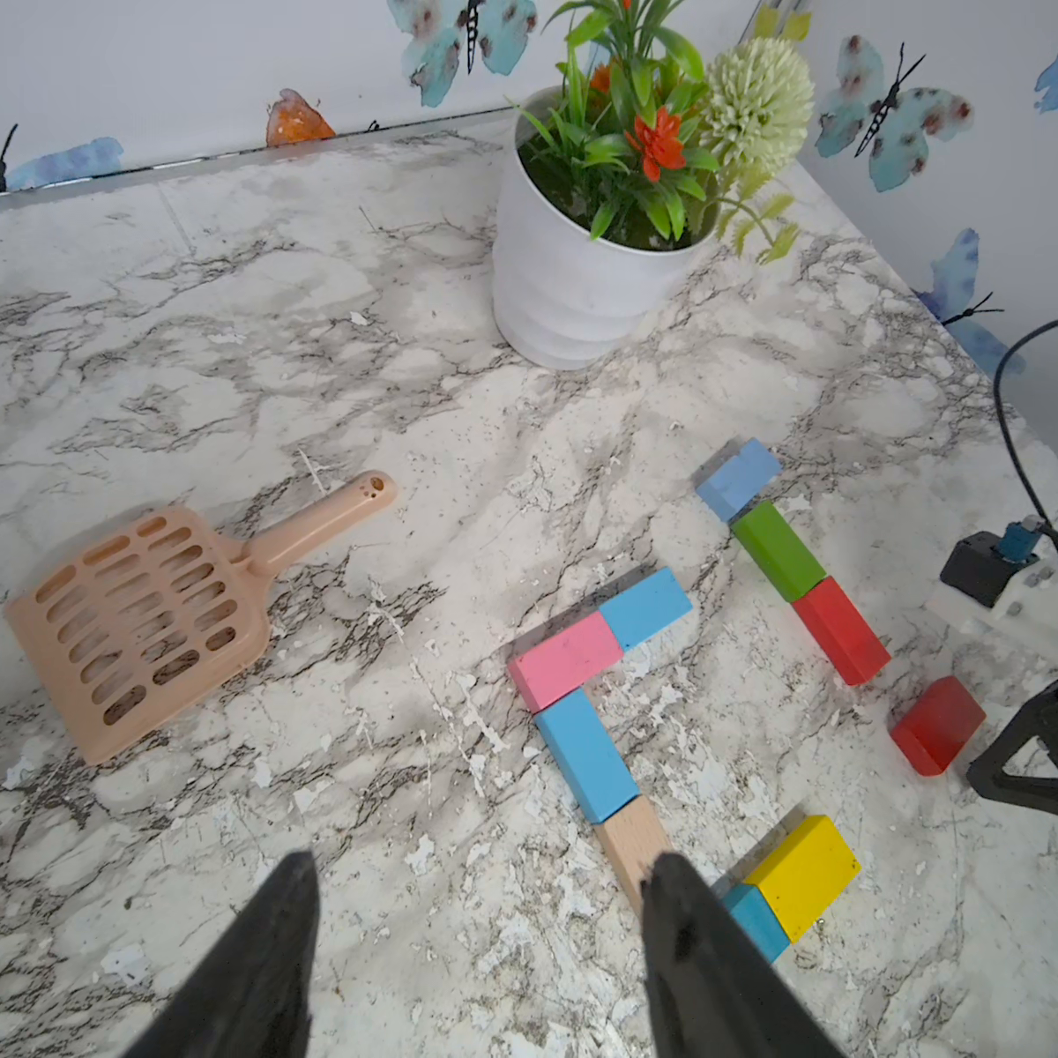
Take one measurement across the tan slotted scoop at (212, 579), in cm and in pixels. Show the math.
Real span ≈ 8.4 cm
Opposite edges: (166, 507), (261, 654)
Apparent span = sqrt((261 - 166)^2 + (654 - 507)^2) = 175 px
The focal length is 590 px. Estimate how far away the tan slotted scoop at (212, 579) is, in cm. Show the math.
Depth = focal length * real span / apparent span = 590 * 8.4 / 175 = 28.3 cm
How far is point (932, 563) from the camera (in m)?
0.441
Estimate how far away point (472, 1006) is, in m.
0.269
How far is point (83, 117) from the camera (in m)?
0.390
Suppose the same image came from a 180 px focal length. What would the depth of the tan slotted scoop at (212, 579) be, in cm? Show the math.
Depth = focal length * real span / apparent span = 180 * 8.4 / 175 = 8.6 cm
